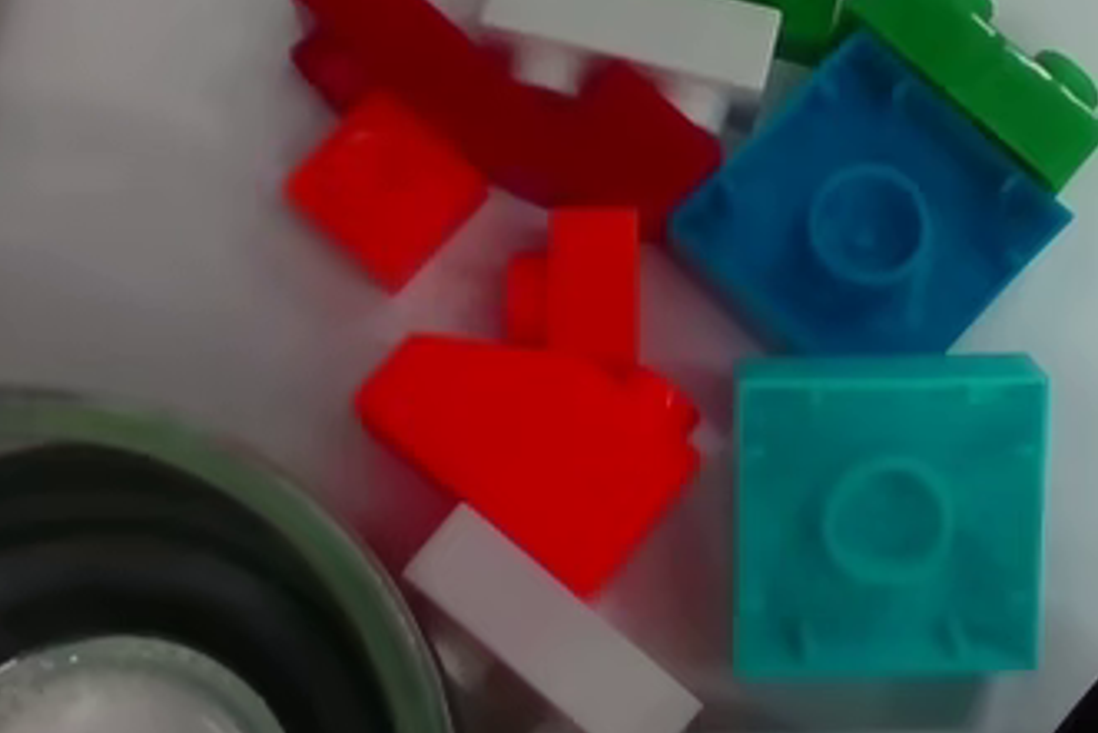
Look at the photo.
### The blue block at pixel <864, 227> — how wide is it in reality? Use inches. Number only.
1.3

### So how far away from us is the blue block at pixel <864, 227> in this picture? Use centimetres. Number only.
22.0

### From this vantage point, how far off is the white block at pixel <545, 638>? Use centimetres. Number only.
20.0

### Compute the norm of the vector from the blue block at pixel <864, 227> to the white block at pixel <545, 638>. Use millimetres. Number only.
56

